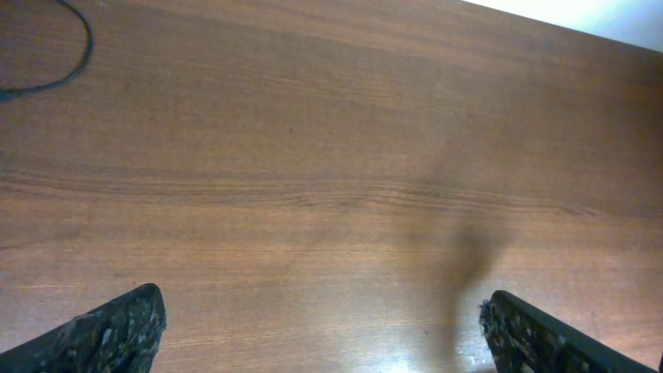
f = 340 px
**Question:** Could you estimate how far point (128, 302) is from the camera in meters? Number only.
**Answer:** 0.079

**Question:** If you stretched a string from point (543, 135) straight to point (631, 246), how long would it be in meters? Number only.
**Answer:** 0.286

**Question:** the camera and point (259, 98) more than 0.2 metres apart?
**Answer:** Yes.

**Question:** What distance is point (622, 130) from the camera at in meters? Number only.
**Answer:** 0.733

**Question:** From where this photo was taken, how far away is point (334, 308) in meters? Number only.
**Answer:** 0.460

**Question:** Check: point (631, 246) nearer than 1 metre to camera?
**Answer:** Yes.

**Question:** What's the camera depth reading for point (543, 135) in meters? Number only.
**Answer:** 0.653

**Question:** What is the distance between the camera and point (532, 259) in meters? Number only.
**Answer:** 0.581

